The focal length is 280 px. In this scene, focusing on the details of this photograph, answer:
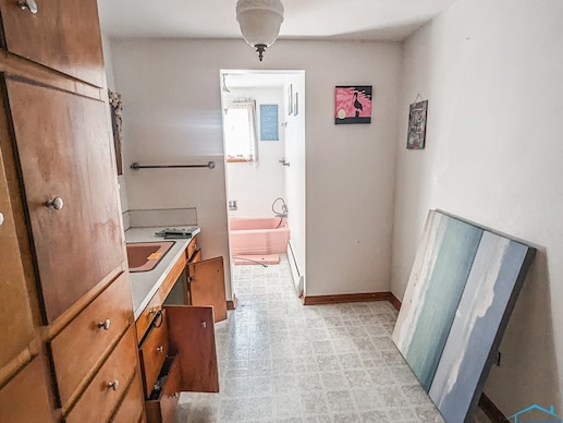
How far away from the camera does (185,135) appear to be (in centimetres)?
222

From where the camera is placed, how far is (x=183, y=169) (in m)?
2.29

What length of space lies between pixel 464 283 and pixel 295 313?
139 centimetres

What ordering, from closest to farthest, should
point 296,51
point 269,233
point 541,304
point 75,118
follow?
point 75,118 < point 541,304 < point 296,51 < point 269,233

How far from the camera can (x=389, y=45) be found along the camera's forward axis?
218 cm

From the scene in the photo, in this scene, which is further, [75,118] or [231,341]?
[231,341]

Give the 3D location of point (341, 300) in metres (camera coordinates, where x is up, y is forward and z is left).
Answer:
(-0.81, 2.66, -0.55)

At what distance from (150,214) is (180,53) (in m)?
1.28

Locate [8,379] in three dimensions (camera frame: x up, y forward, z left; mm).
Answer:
(-316, 556, 518)

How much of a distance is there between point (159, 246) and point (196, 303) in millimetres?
570

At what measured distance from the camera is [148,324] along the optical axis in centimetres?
133

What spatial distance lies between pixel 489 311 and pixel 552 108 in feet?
3.03

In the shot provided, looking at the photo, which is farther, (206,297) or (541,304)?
(206,297)

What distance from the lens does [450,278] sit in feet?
5.51

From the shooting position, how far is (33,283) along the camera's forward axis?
0.62m

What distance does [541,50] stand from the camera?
3.71 feet

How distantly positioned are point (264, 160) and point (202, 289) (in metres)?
2.44

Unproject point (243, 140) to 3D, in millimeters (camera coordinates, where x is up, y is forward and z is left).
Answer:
(1067, 4135, 567)

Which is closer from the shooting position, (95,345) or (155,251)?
(95,345)

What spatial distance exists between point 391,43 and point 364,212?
4.55 feet

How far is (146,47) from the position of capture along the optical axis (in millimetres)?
2046

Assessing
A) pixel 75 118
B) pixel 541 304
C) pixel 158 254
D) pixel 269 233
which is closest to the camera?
pixel 75 118

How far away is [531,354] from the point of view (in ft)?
4.29
